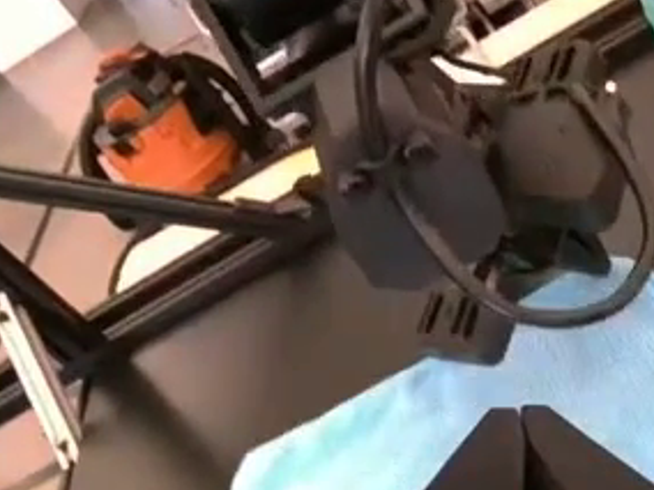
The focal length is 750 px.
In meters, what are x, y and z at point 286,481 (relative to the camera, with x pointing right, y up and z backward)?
(-0.024, -0.144, -0.450)

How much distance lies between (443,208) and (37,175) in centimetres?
43.5

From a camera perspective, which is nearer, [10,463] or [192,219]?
[192,219]

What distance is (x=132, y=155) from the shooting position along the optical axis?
2805mm

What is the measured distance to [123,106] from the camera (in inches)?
111.60

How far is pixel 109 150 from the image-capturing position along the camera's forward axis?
2931mm

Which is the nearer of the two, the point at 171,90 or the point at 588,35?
the point at 588,35

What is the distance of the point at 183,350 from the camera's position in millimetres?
638

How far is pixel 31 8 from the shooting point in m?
4.828

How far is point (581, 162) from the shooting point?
1.021ft

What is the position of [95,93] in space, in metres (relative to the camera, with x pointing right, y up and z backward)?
(-0.810, 0.535, -2.882)

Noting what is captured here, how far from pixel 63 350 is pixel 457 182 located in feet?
1.707

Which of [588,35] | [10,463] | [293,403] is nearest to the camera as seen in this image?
[293,403]

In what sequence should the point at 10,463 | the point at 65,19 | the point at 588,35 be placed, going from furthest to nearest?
the point at 65,19 > the point at 10,463 > the point at 588,35

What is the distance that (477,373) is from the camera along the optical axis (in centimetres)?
42.7

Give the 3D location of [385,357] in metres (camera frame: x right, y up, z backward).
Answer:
(0.040, -0.075, -0.490)

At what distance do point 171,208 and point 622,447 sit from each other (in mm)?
411

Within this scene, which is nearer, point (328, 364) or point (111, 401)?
point (328, 364)

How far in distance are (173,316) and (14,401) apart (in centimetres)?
17.6

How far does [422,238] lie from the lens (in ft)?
0.858

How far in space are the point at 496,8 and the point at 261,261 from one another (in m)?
1.823

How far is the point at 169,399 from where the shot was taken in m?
0.596

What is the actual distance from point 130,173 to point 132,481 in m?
2.472
